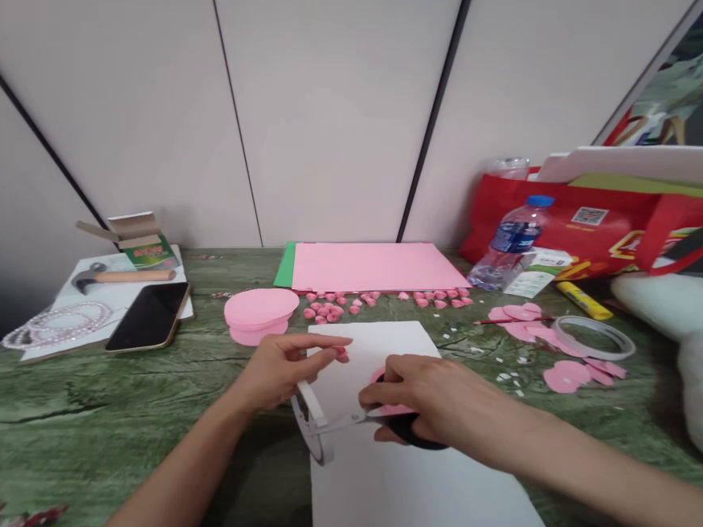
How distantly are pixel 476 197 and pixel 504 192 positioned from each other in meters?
0.065

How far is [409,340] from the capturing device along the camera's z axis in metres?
0.390

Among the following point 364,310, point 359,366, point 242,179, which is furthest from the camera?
point 242,179

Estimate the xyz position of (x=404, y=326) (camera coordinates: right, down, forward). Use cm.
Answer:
(8.1, 13.1, 41.5)

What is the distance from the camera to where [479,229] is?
594 mm

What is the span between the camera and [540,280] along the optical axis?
0.486 m

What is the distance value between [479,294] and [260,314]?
0.406 m

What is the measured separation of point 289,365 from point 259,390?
3.4cm

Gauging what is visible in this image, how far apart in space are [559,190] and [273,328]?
55.0cm

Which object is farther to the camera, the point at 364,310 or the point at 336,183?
the point at 336,183

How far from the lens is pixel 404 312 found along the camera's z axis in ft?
1.467

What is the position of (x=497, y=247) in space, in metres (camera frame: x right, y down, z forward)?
(0.238, -0.035, 0.455)

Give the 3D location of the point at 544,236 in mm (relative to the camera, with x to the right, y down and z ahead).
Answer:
(341, -65, 499)

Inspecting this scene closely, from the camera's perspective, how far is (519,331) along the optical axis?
43.1cm

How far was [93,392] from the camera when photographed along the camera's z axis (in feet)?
0.895

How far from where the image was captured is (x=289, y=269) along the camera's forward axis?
0.516 metres

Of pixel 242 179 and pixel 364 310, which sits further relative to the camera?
pixel 242 179

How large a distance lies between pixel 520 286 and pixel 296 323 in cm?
41.2

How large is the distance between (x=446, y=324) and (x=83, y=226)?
0.634 m

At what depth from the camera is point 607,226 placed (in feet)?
1.498

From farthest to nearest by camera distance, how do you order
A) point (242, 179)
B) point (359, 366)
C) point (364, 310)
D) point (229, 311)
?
point (242, 179)
point (364, 310)
point (229, 311)
point (359, 366)

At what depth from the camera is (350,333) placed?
39.3 centimetres
